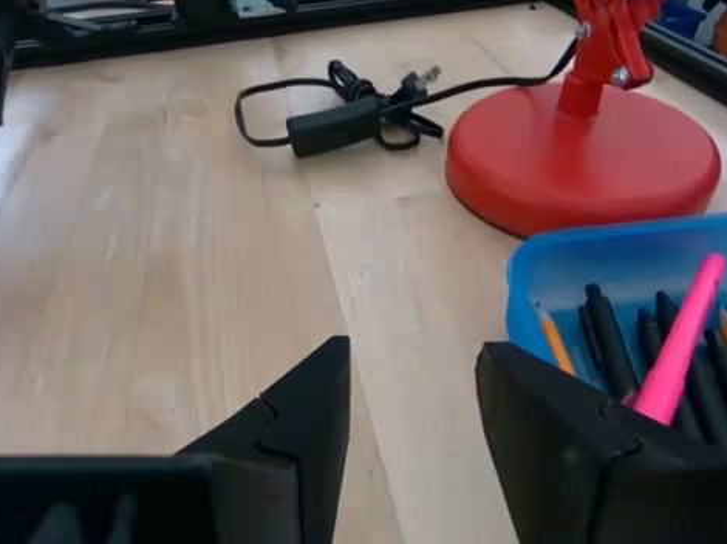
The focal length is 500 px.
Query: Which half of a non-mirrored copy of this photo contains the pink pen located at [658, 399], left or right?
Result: right
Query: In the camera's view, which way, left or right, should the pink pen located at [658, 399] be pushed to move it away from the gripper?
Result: right
